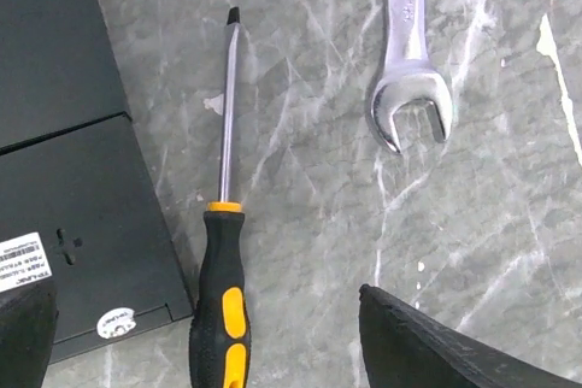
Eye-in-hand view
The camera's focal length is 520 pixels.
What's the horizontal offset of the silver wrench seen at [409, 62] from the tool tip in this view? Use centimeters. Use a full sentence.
The left/right gap between the gripper fingers and the silver wrench seen at [409, 62] measures 10 cm to the right.
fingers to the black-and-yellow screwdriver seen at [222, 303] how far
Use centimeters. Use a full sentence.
The black-and-yellow screwdriver seen at [222, 303] lies roughly 10 cm from the fingertips.
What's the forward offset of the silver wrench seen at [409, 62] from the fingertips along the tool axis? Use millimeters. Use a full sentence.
The axial distance from the jaws to the silver wrench seen at [409, 62] is 153 mm.
